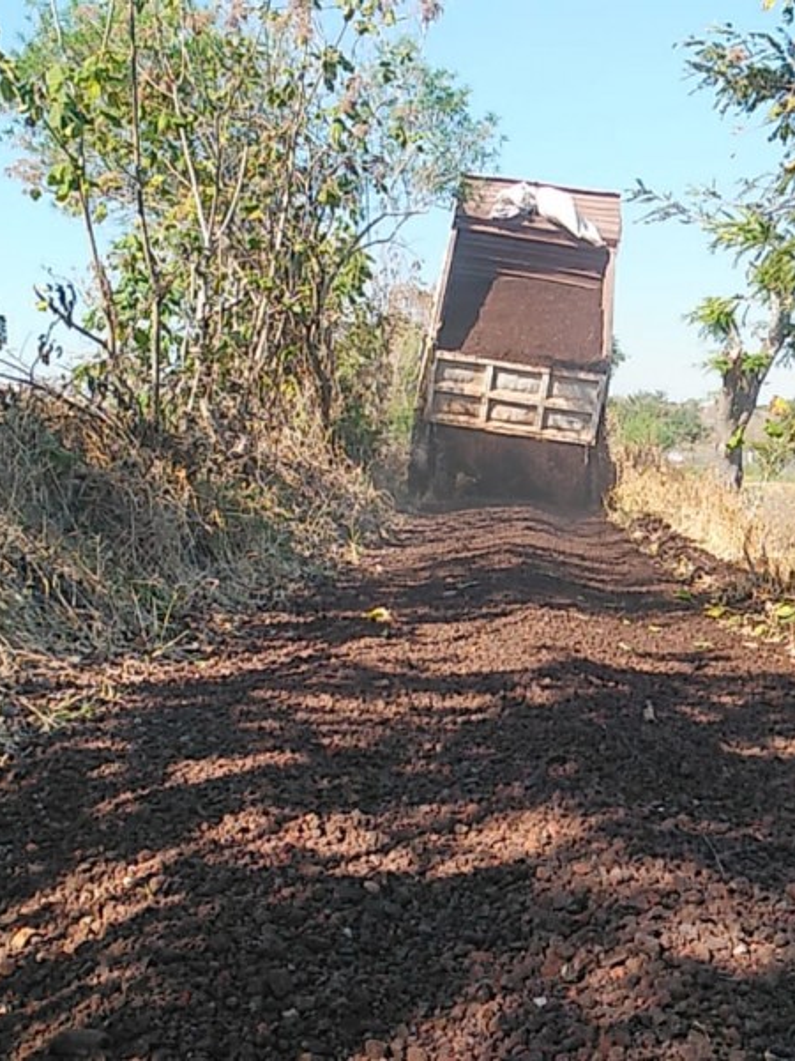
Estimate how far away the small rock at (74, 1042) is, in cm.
224.0
